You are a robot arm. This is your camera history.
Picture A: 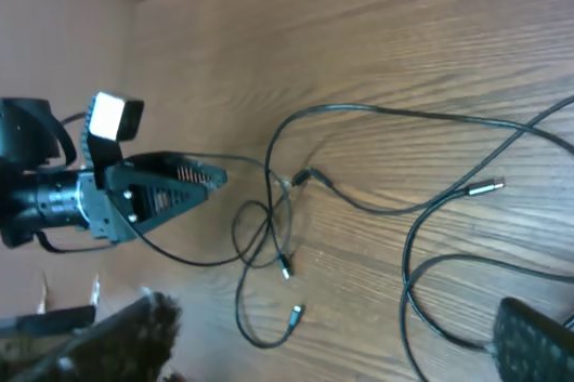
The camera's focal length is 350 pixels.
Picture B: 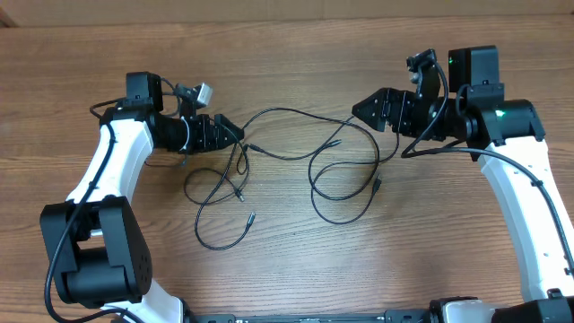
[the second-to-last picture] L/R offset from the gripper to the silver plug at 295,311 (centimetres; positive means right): -5.5
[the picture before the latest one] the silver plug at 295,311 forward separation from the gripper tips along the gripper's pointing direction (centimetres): 25.9
